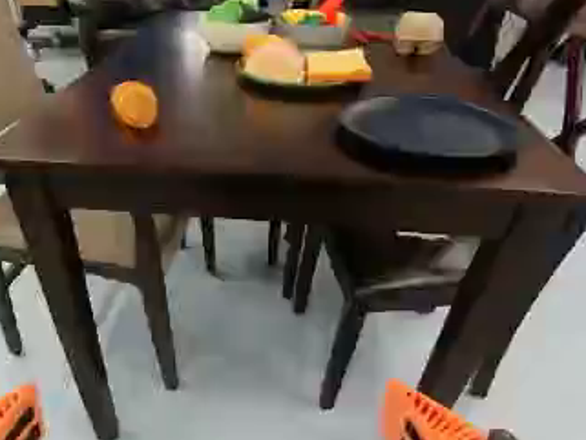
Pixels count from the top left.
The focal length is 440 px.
In camera coordinates, the dark wooden table near (x=179, y=146) has a depth of 60.8 centimetres.
The estimated depth of pixel (x=114, y=298) from the camera is 132.3 centimetres.
The range from the camera to the green-rimmed plate near (x=291, y=88) is 86.6 centimetres.
Relative to the camera, the empty black plate near (x=428, y=130) sits at a depth of 71.3 centimetres.
The depth of pixel (x=550, y=409) is 116.2 centimetres.
Looking at pixel (x=252, y=429) and pixel (x=422, y=53), the one further back is pixel (x=422, y=53).
